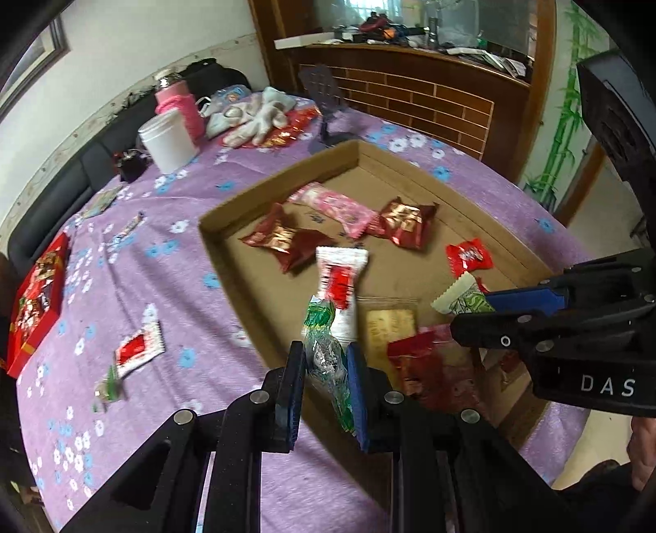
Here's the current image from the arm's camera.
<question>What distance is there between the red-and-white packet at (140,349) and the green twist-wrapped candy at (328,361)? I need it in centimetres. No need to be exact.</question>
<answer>20 centimetres</answer>
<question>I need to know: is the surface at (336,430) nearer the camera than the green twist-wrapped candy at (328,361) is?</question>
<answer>no</answer>
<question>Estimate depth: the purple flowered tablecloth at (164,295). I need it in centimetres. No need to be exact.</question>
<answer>22 centimetres</answer>
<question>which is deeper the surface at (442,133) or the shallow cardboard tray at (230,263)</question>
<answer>the surface at (442,133)</answer>
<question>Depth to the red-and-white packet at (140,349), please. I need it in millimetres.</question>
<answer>190 millimetres</answer>
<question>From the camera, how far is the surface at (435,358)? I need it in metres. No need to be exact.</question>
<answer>0.14 metres</answer>
